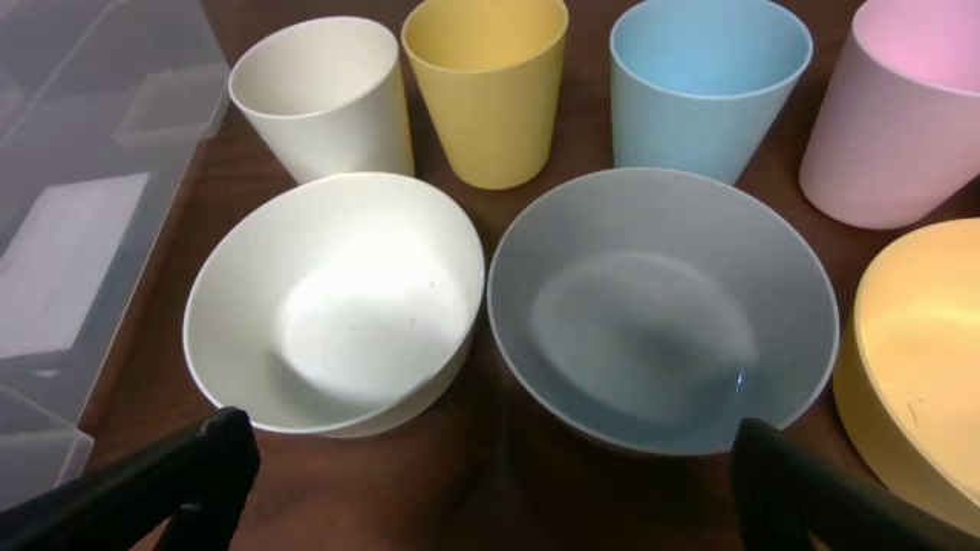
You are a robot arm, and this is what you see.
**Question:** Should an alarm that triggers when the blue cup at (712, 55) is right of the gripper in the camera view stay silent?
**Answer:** No.

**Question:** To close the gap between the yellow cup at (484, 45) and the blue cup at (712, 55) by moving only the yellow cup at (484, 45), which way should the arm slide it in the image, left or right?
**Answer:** Right.

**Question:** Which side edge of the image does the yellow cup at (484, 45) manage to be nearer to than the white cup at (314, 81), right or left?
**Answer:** Right.

